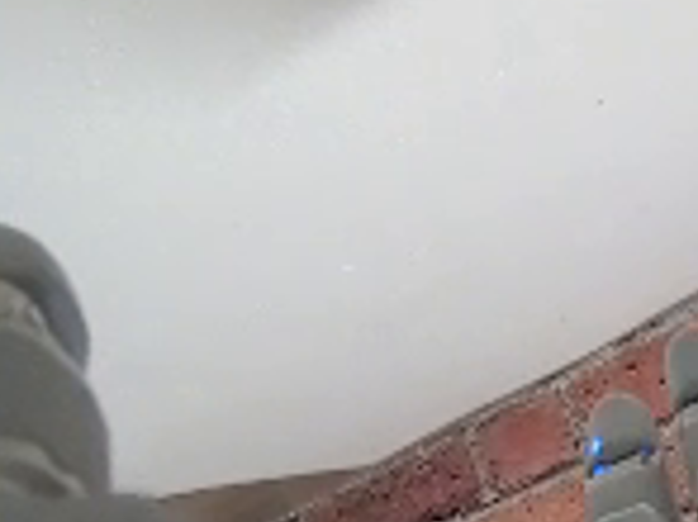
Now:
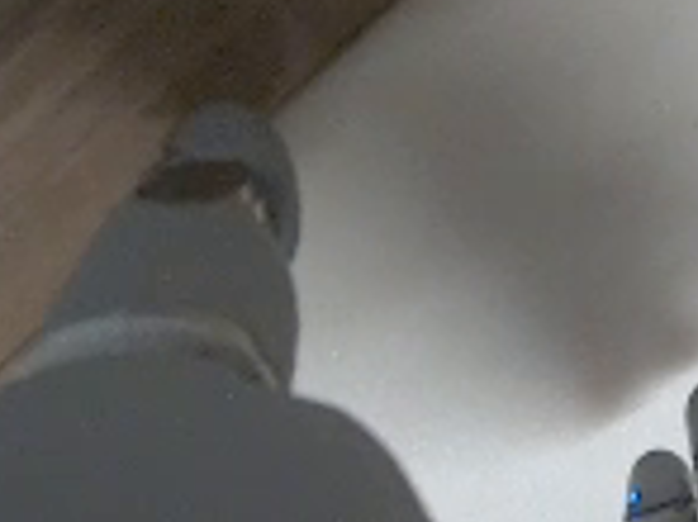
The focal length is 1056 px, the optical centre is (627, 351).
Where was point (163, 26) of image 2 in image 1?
out of view
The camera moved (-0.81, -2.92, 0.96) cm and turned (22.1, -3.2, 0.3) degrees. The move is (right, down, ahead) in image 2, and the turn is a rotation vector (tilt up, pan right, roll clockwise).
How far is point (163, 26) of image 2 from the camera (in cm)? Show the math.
Same point in image 1: out of view, so can't triangulate
Estimated depth ~ 14.1 cm
